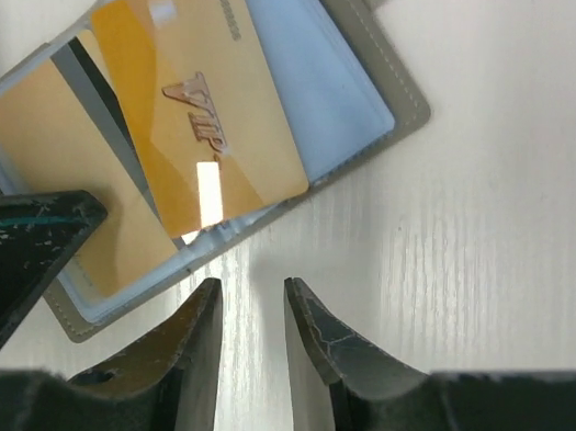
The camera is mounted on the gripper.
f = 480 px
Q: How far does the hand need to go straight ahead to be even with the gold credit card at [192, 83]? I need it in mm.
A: 62 mm.
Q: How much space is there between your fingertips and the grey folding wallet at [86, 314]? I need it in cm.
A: 7.8 cm.
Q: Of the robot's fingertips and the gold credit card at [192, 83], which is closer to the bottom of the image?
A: The robot's fingertips.
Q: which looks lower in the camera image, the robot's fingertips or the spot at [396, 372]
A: The spot at [396, 372].
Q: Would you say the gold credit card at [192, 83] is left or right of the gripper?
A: Left.
